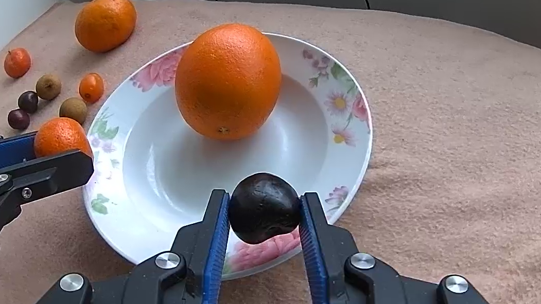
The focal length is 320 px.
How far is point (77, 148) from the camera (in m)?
0.133
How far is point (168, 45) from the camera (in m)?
0.298
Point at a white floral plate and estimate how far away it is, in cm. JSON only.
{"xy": [157, 173], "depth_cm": 19.5}
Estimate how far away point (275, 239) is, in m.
0.139
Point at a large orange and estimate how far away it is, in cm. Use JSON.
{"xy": [228, 75], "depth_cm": 16.5}
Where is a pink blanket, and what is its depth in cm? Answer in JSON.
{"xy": [506, 175], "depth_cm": 15.8}
